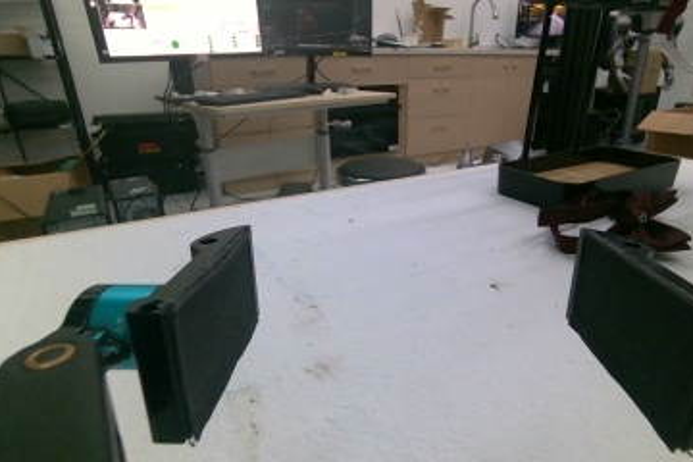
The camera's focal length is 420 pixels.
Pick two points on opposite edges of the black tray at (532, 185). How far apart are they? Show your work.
Physical span ≈ 19.9 cm
Edge pixels: (498, 187), (677, 161)
Apparent span = √((677 - 498)² + (187 - 161)²) = 181 px
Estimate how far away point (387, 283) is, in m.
0.275
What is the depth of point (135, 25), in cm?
138.9
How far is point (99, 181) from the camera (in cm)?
232.1
